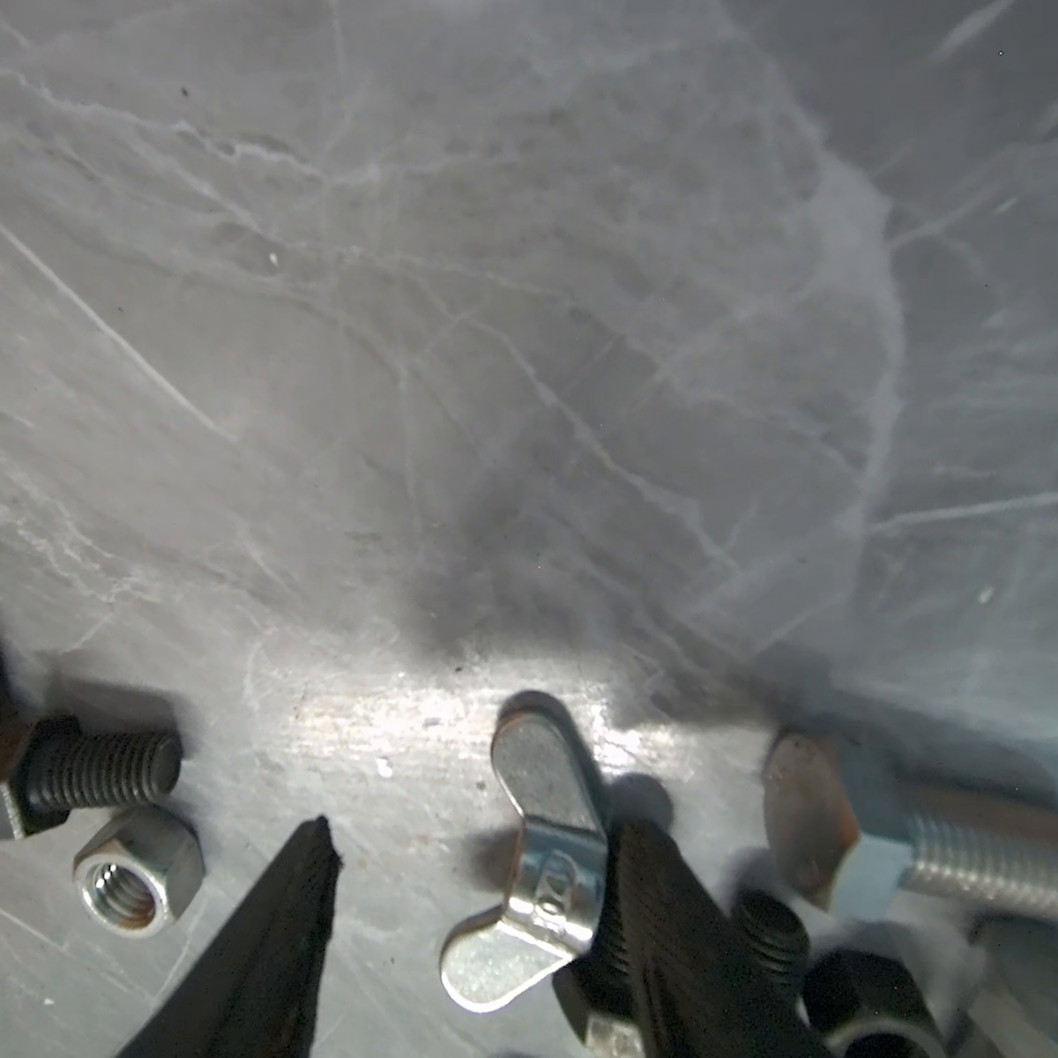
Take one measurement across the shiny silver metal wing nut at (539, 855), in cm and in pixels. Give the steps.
True span ~ 5.2 cm
Edges: (503, 1005), (569, 732)
Apparent span = sqrt((569 - 503)**2 + (1005 - 732)**2) = 281 px
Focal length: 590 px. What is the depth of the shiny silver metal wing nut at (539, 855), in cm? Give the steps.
Distance = focal length * true span / apparent span = 590 * 5.2 / 281 = 10.9 cm
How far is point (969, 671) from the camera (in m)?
0.098
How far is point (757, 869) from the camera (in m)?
0.115
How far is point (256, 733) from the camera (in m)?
0.128
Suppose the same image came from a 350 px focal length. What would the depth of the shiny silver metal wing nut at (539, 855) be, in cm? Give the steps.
Distance = focal length * true span / apparent span = 350 * 5.2 / 281 = 6.5 cm
